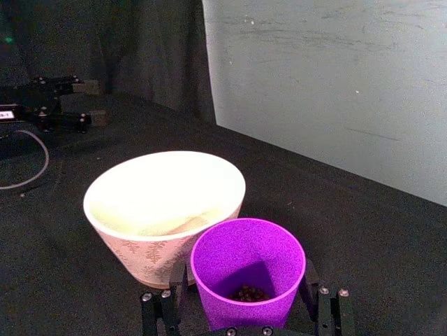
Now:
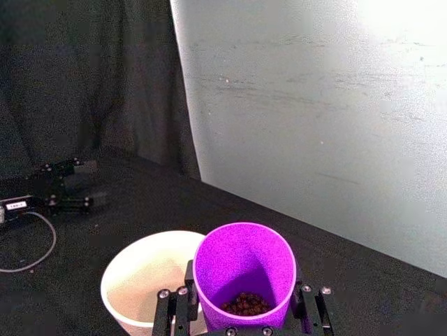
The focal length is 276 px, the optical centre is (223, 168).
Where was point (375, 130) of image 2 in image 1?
[427, 73]
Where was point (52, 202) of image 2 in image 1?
[42, 113]
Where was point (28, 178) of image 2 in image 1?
[17, 88]
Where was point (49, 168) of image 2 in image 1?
[43, 81]
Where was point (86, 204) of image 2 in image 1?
[82, 119]
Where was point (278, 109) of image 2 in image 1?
[309, 53]
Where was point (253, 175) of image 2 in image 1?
[275, 132]
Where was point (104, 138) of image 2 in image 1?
[117, 84]
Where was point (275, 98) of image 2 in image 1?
[307, 40]
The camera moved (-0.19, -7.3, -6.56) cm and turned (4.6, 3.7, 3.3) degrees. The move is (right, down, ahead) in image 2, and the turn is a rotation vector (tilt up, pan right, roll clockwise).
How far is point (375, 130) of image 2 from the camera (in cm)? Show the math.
Same point in image 1: (427, 73)
Lens distortion: small
With the camera's turn undone = (427, 73) rotated by (-4.6, -3.7, -3.3) degrees = (391, 90)
Shift in y = 90 - 130 = -40 px
Pixels from centre = 90 - 168 = -78 px
Depth = (focal length · move down - pixels from centre · move ahead) / shift = (276 · (-7.3) - (-78) · (-6.56)) / (-40) = (-2014.8 - 511.68) / (-40) = -2526.48 / (-40) = 63.2 cm
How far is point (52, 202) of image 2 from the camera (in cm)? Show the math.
Same point in image 1: (42, 113)
Lens distortion: small
With the camera's turn undone = (42, 113) rotated by (-4.6, -3.7, -3.3) degrees = (15, 145)
Shift in y = 145 - 202 = -57 px
Pixels from centre = 145 - 168 = -23 px
Depth = (focal length · move down - pixels from centre · move ahead) / shift = (276 · (-7.3) - (-23) · (-6.56)) / (-57) = (-2014.8 - 150.88) / (-57) = -2165.68 / (-57) = 38.0 cm
